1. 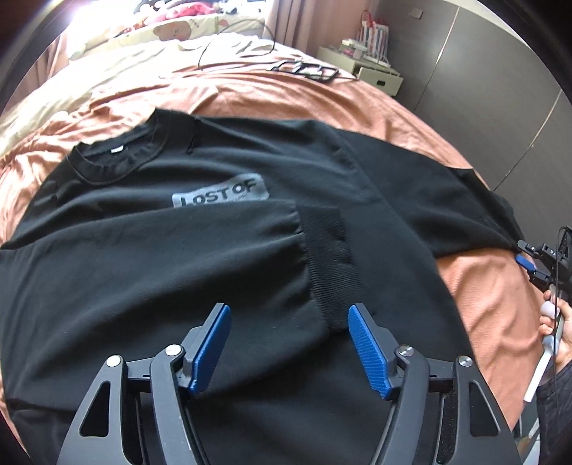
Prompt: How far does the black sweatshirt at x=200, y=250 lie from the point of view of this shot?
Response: The estimated depth of the black sweatshirt at x=200, y=250 from the camera is 16.7 centimetres.

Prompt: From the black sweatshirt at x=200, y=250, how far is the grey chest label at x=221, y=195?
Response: The direct distance between the black sweatshirt at x=200, y=250 and the grey chest label at x=221, y=195 works out to 7.2 centimetres.

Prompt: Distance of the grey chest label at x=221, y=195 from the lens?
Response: The camera sees the grey chest label at x=221, y=195 at a depth of 21.2 centimetres.

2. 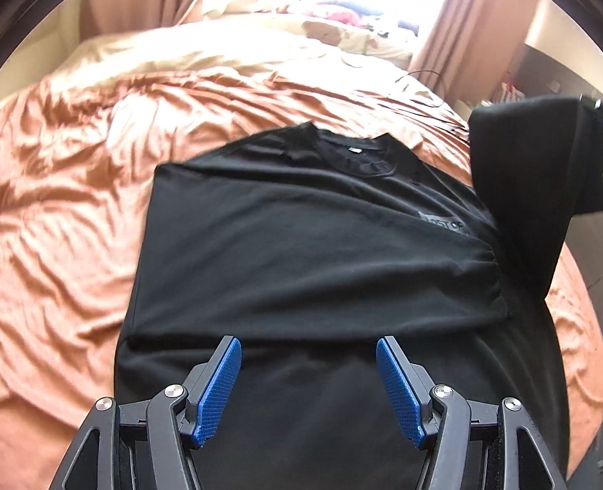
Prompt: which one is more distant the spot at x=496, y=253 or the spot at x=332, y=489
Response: Between the spot at x=496, y=253 and the spot at x=332, y=489, the one lying at greater depth is the spot at x=496, y=253.

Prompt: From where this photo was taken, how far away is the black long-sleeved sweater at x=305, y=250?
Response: The camera sees the black long-sleeved sweater at x=305, y=250 at a depth of 26.6 centimetres.

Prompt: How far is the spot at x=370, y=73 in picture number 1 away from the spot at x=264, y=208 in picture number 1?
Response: Between the spot at x=370, y=73 in picture number 1 and the spot at x=264, y=208 in picture number 1, the distance is 120.6 centimetres.

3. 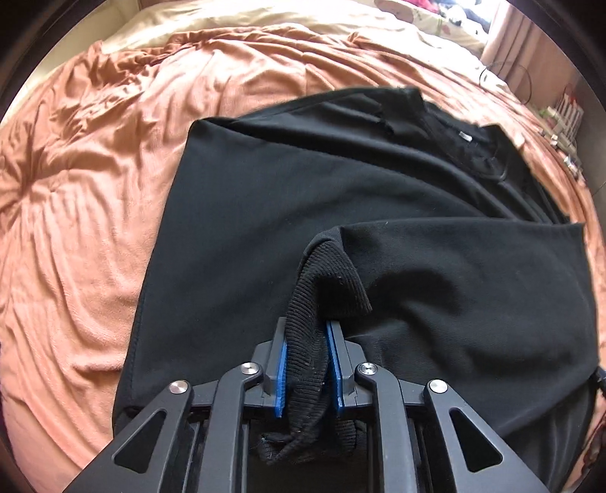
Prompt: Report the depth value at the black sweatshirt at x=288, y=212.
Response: The camera is separated from the black sweatshirt at x=288, y=212 by 15.2 centimetres.

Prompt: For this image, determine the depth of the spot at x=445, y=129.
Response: The distance between the lens and the spot at x=445, y=129 is 19.6 centimetres.

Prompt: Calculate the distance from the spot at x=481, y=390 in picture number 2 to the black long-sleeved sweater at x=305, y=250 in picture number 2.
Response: The black long-sleeved sweater at x=305, y=250 in picture number 2 lies at a distance from the spot at x=481, y=390 in picture number 2 of about 24.4 centimetres.

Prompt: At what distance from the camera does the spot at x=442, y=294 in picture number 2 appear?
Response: The camera sees the spot at x=442, y=294 in picture number 2 at a depth of 25.3 centimetres.

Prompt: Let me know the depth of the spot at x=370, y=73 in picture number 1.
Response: Relative to the camera, the spot at x=370, y=73 in picture number 1 sits at a depth of 83.9 centimetres.

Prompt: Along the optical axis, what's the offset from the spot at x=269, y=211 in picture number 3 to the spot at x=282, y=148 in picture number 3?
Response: Depth-wise, the spot at x=282, y=148 in picture number 3 exceeds the spot at x=269, y=211 in picture number 3 by 2.5 centimetres.

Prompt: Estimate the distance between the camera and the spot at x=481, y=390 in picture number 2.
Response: In camera coordinates, the spot at x=481, y=390 in picture number 2 has a depth of 18.6 centimetres.

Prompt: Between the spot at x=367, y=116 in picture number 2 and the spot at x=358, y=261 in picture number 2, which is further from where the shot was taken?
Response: Between the spot at x=358, y=261 in picture number 2 and the spot at x=367, y=116 in picture number 2, the one lying at greater depth is the spot at x=367, y=116 in picture number 2.

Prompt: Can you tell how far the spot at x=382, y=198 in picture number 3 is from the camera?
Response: The spot at x=382, y=198 in picture number 3 sits 16.1 centimetres from the camera.

